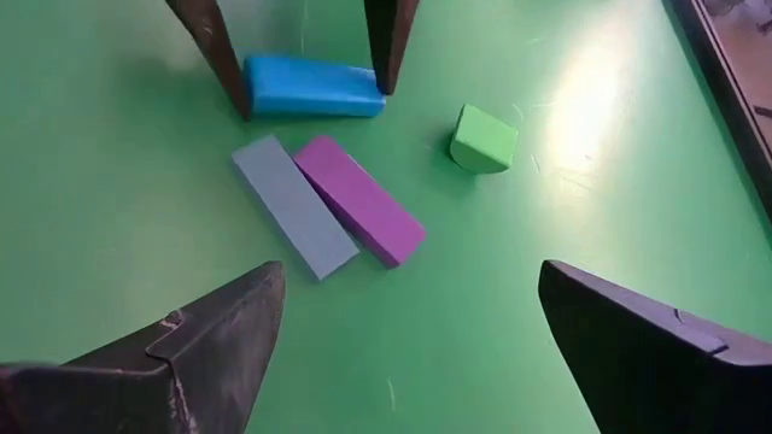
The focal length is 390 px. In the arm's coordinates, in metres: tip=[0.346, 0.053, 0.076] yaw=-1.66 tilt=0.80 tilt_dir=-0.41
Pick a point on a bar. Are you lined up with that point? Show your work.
Bar: pixel (311, 88)
Spot straight below the gripper: (348, 322)
Offset right in the picture ≈ -0.030 m
Offset up in the picture ≈ 0.119 m
Picture right, in the arm's axes = (cos(yaw), sin(yaw)) = (cos(-1.66), sin(-1.66)) = (-0.089, -0.996)
Picture up, in the arm's axes = (-sin(yaw), cos(yaw)) = (0.996, -0.089)
Move = offset right × picture right + offset up × picture up = -0.030 × (-0.089, -0.996) + 0.119 × (0.996, -0.089) = (0.121, 0.019) m
Goal = tip + move = (0.346, 0.053) + (0.121, 0.019) = (0.467, 0.072) m
Distance to move = √(0.121² + 0.019²) = 0.122 m
Lined up (within 0.02 m)? 0.122 ≥ 0.02, so no
